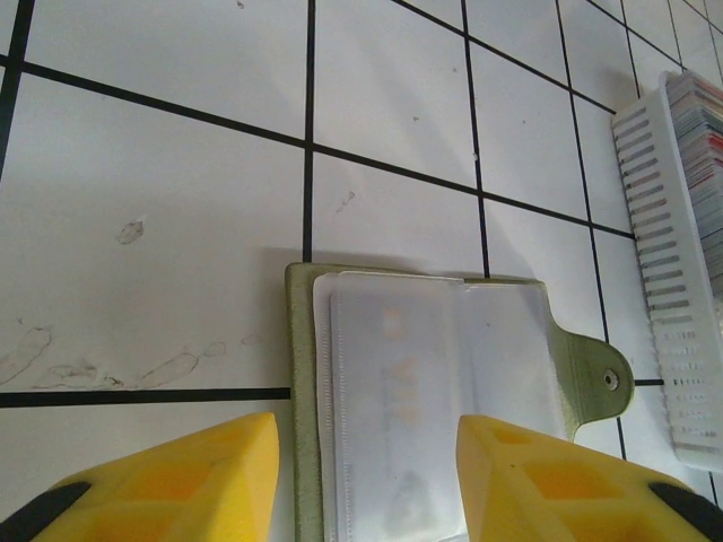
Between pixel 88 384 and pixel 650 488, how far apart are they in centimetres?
13.7

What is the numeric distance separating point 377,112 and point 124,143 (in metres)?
0.113

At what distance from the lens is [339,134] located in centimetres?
19.6

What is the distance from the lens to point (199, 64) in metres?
0.169

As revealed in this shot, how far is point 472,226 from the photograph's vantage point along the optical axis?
229mm

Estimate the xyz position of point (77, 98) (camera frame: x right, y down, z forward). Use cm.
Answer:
(-9.2, -5.7, 14.4)

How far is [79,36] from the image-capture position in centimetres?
14.8

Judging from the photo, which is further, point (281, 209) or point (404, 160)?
point (404, 160)

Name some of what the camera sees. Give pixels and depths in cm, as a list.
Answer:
- white slotted tray (667, 294): 28.4 cm

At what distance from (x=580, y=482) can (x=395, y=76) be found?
202mm

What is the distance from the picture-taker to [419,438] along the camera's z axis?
0.169 metres

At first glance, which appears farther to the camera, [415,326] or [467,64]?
[467,64]

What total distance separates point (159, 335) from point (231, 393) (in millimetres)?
30

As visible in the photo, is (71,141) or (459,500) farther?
(459,500)

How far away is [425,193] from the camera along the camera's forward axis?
216 millimetres

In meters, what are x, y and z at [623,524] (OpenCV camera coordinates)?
(0.035, 0.033, 0.058)

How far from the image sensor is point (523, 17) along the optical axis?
0.980 feet

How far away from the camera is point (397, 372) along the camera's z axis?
0.169m
